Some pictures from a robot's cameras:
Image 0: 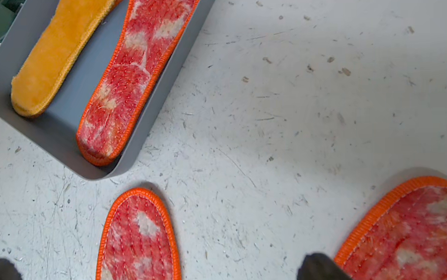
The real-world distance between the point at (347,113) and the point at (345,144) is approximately 2.3 centimetres.
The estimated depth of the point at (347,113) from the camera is 27.1 centimetres.
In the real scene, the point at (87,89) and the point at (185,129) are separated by 11.2 centimetres, point to point.
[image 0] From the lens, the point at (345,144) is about 26.7 centimetres away.
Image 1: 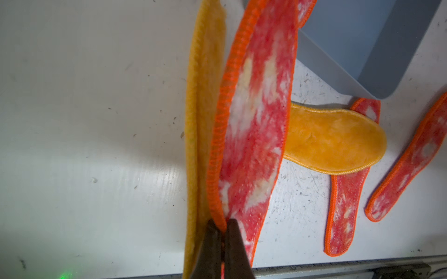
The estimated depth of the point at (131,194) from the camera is 15.1 centimetres.
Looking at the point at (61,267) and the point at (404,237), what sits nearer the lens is the point at (61,267).
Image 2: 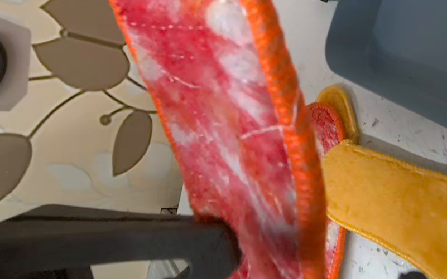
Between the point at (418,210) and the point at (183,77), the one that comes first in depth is the point at (183,77).
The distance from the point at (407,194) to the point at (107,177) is 55.4 centimetres.
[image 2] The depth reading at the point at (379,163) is 26.9 centimetres.
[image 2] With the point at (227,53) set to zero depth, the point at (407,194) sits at 15.7 centimetres.
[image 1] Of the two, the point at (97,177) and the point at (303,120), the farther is the point at (303,120).
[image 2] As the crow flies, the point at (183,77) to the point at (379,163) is 20.5 centimetres.
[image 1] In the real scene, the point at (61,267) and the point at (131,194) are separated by 8.9 centimetres, point to point.
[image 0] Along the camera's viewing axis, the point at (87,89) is 29.9 centimetres out.
